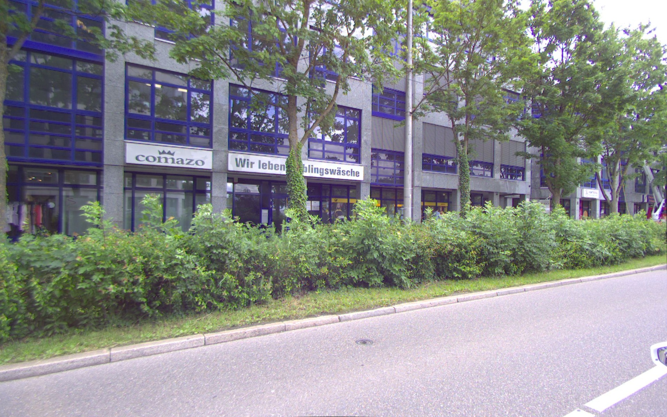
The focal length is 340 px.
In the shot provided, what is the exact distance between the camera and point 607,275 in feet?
30.1

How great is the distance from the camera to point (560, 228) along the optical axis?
34.4ft

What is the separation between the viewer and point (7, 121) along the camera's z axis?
11.4m

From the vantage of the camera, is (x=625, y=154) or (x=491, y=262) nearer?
(x=491, y=262)

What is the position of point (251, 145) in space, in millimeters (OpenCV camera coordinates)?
(-3748, -2816, 15174)

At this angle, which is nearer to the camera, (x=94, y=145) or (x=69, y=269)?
(x=69, y=269)

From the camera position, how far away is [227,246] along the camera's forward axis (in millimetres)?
5182

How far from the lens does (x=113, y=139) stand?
1239 cm

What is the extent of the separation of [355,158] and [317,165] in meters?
2.33

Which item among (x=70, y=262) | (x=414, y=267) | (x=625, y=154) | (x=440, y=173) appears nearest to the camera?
(x=70, y=262)

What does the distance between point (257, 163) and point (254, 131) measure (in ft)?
4.64

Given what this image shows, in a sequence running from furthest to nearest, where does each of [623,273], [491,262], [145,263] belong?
1. [623,273]
2. [491,262]
3. [145,263]

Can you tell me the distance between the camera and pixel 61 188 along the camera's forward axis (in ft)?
46.1

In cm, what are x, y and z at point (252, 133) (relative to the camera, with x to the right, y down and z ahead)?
(-373, -329, 1520)

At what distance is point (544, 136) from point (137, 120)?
756 inches

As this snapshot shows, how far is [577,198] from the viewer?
35.4m

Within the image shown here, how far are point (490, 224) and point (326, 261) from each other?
4418 millimetres

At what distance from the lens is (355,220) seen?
6403 millimetres

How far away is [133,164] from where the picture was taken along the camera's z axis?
12.8 m

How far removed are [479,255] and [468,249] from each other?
0.57 metres

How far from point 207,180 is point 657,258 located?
18303mm

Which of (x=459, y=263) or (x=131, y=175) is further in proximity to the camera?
(x=131, y=175)

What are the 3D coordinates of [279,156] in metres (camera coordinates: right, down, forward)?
(-2.55, -2.39, 15.51)
